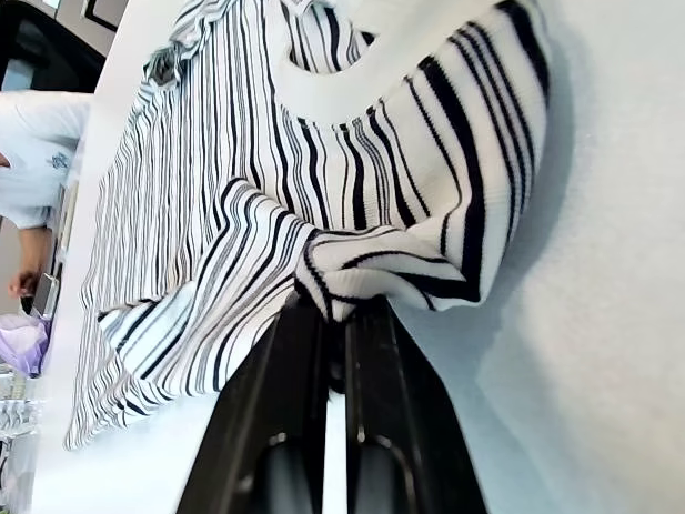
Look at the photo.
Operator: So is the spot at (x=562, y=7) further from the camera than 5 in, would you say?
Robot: no
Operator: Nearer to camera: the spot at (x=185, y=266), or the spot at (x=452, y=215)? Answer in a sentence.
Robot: The spot at (x=452, y=215) is closer to the camera.
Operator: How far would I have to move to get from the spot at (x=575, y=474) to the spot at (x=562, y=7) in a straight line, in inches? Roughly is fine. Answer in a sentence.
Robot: I'd say 4 in.
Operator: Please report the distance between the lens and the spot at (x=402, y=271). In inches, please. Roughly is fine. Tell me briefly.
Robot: Depth: 3 in.
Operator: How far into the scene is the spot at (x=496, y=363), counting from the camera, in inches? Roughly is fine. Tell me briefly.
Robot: About 3 in.
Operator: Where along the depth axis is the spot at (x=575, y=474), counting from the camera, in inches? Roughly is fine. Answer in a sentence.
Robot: Its depth is about 3 in.
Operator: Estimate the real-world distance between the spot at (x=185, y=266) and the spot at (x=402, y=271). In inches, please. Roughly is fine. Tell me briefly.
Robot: About 6 in.
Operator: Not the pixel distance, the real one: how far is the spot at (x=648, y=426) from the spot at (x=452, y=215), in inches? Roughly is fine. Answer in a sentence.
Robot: I'd say 2 in.
